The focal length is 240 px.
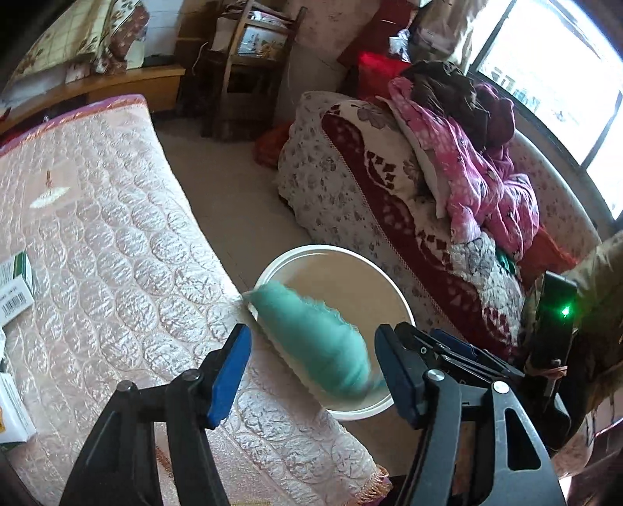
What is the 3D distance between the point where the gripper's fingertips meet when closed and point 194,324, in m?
0.092

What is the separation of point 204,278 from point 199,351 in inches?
2.47

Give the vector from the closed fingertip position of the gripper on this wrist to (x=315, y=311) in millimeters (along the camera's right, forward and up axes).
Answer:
(4, 41, 3)

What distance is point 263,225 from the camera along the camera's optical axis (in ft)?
2.906

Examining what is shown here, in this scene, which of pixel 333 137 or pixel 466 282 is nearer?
pixel 466 282

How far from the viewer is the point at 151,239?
0.186 meters

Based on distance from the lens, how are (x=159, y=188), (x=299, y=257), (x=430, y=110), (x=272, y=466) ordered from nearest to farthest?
1. (x=272, y=466)
2. (x=159, y=188)
3. (x=299, y=257)
4. (x=430, y=110)

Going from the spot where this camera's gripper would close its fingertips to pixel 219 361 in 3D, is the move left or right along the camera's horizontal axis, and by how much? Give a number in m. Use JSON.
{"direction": "left", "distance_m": 0.036}

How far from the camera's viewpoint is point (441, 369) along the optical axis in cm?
12.0

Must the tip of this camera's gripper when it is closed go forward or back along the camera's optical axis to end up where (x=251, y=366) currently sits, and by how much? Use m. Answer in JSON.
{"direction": "forward", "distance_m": 0.029}

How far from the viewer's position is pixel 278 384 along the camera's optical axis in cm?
15.8

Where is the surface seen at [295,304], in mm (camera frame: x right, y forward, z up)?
(-11, 172, -27)

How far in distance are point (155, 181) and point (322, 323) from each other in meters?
0.247

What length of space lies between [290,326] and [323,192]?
65.8 centimetres

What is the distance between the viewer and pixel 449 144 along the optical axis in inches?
18.81

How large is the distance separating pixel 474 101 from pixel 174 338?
0.876m

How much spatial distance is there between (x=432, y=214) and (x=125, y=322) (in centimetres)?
62.6

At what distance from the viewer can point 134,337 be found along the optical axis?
5.26 inches

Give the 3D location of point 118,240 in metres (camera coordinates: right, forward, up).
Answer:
(-0.181, 0.169, 0.025)

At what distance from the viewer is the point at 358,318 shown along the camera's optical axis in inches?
17.91

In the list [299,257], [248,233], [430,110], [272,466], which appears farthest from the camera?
[248,233]

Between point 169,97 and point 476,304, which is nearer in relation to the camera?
point 476,304

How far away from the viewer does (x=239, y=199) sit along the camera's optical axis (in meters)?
0.925

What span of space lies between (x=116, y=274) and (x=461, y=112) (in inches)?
33.20

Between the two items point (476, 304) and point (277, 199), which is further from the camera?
point (277, 199)

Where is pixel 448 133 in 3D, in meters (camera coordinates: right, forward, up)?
(0.360, 0.477, 0.351)

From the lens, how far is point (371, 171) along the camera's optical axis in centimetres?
57.6
